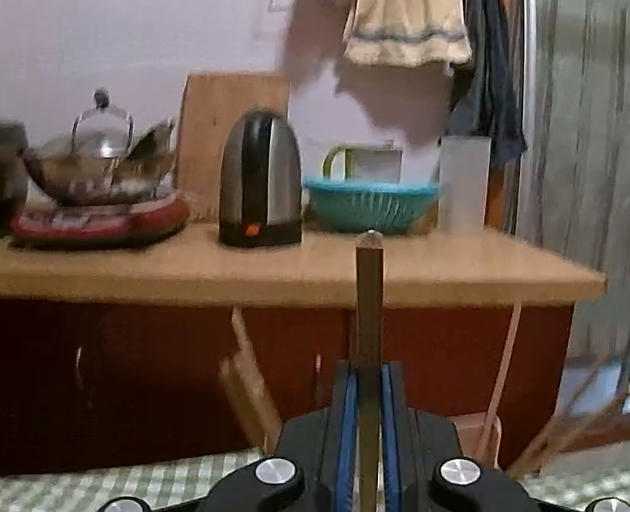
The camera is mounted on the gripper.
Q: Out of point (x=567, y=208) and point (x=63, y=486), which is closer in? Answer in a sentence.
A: I'd say point (x=63, y=486).
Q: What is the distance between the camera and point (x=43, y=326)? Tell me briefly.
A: 65.2 centimetres, roughly.
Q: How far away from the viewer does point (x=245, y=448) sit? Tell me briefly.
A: Estimated at 70.6 centimetres.
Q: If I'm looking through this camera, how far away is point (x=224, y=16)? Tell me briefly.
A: 109.8 centimetres, roughly.
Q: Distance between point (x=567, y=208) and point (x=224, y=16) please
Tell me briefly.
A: About 124.2 centimetres, straight-line.
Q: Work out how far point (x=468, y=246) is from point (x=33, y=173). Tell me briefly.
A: Best guess: 82.5 centimetres.
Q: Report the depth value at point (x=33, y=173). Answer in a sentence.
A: It's roughly 77.9 centimetres from the lens.
